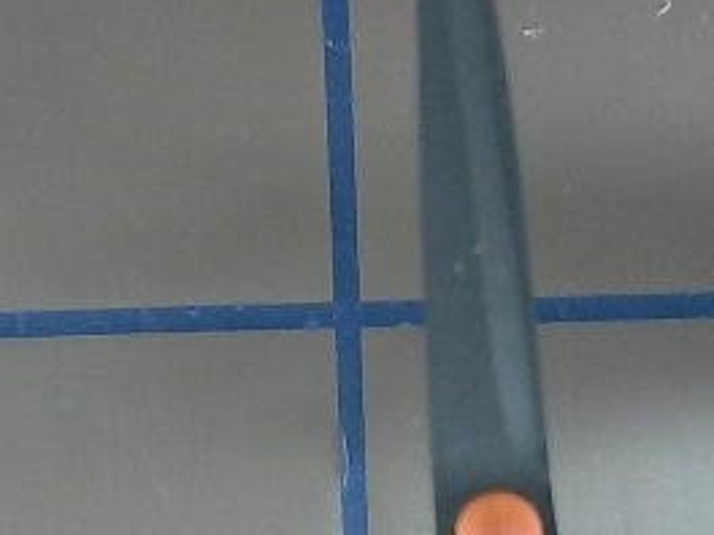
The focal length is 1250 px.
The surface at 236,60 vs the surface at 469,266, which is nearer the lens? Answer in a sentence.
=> Between the surface at 236,60 and the surface at 469,266, the one more in the foreground is the surface at 469,266.
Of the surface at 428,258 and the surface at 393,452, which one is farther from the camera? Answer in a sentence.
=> Checking the surface at 393,452 against the surface at 428,258, the farther from the camera turns out to be the surface at 393,452.
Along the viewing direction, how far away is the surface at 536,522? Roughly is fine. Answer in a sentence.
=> The distance from the camera to the surface at 536,522 is 145 mm.
